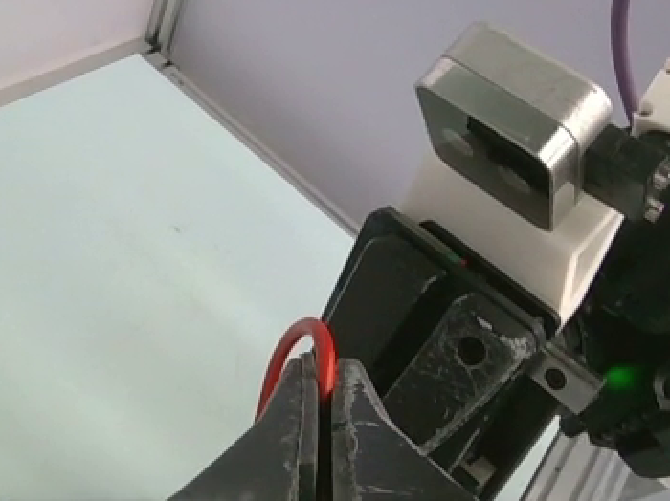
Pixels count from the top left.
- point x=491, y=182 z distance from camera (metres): 0.206
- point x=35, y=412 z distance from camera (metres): 0.631
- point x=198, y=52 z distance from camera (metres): 1.015
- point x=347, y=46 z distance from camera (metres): 0.883
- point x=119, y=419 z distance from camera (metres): 0.656
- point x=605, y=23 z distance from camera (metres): 0.719
